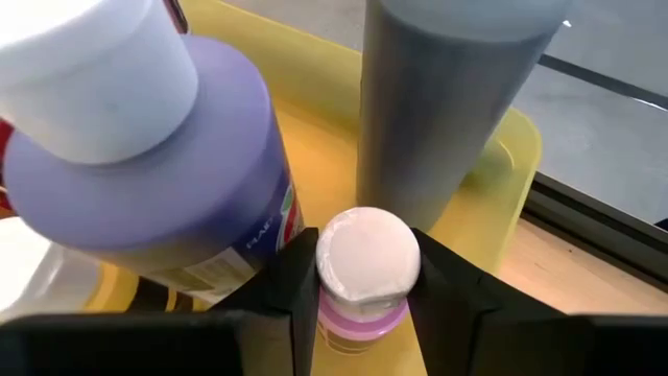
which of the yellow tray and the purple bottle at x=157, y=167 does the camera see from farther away yellow tray
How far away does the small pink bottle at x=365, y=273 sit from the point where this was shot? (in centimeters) 8.3
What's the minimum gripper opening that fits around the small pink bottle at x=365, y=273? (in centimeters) 2.3
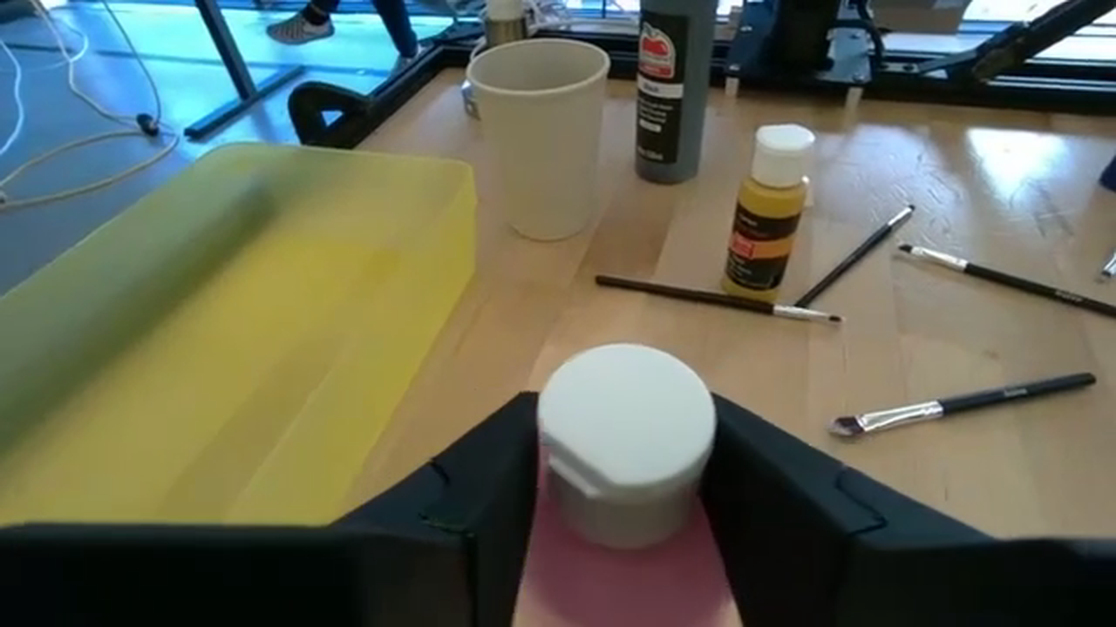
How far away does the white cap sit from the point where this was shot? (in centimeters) 8.7
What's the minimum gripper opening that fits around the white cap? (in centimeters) 2.5
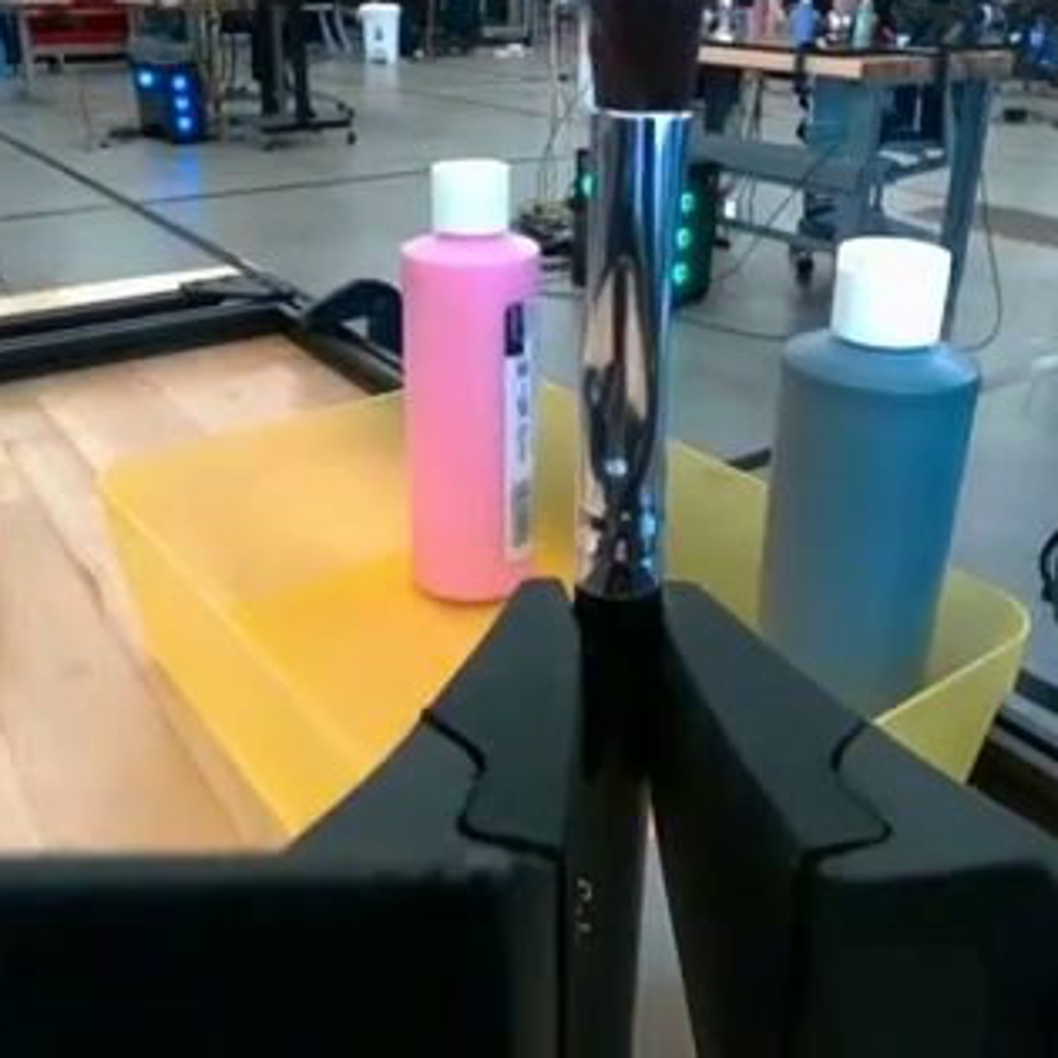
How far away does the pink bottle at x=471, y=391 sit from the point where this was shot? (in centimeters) 38.2
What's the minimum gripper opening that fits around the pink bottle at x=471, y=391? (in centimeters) 4.7
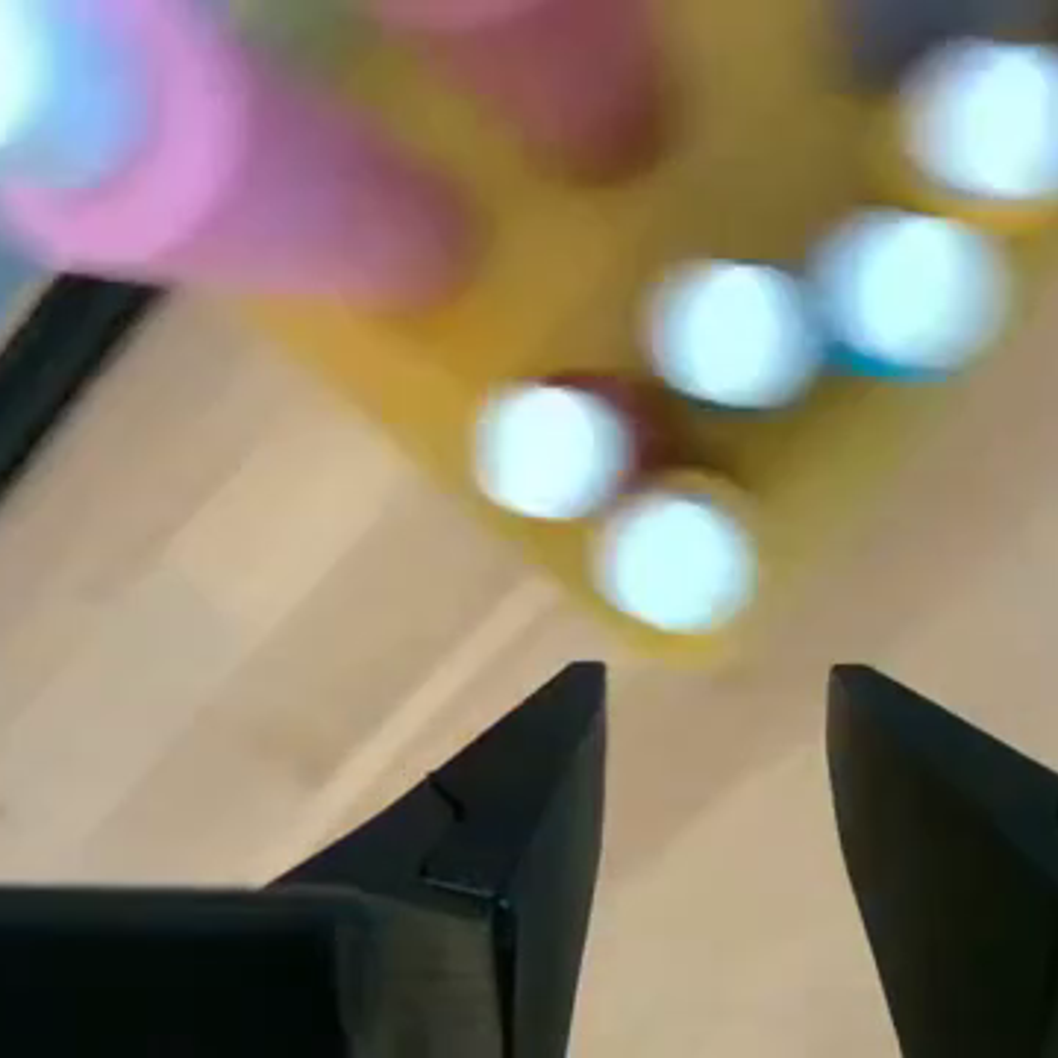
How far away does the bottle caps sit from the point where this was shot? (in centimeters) 18.7
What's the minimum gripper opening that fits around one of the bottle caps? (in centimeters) 3.2
